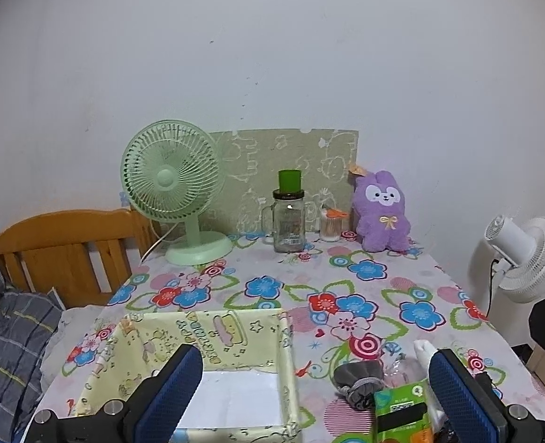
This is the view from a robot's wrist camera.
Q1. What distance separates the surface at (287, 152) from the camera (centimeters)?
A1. 75.0 centimeters from the camera.

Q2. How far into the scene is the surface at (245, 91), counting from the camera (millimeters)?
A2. That's 702 millimeters.

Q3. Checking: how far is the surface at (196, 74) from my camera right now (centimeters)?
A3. The camera is 68.7 centimeters from the surface at (196, 74).

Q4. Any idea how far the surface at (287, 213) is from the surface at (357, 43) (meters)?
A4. 0.496 meters

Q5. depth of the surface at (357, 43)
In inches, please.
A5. Around 25.4 inches.

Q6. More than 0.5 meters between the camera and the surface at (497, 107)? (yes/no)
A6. Yes

